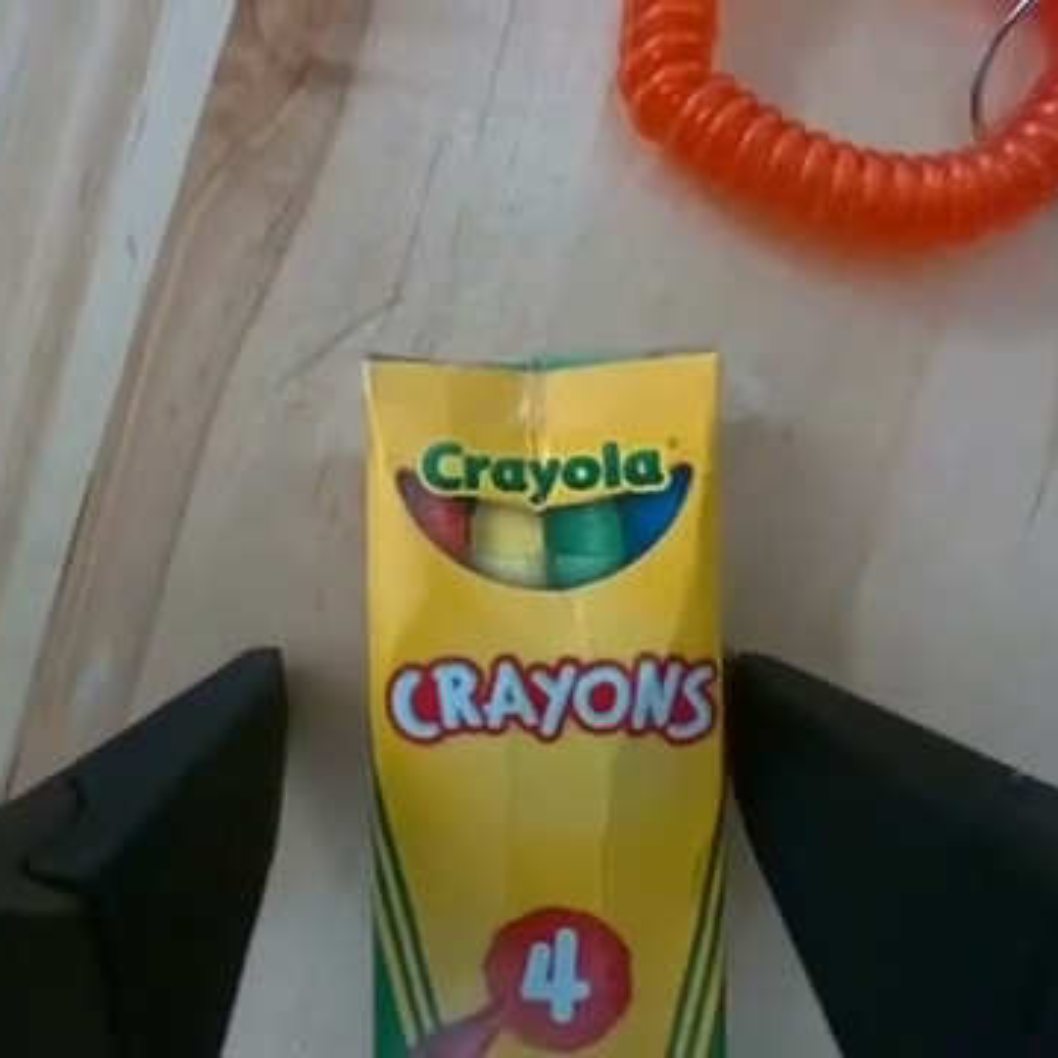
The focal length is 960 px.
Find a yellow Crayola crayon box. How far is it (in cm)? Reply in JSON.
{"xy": [539, 465], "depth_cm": 8.1}
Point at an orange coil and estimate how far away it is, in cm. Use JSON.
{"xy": [865, 195], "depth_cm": 9.3}
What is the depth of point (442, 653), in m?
0.08
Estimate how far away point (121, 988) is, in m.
0.06
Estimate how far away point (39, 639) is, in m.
0.10
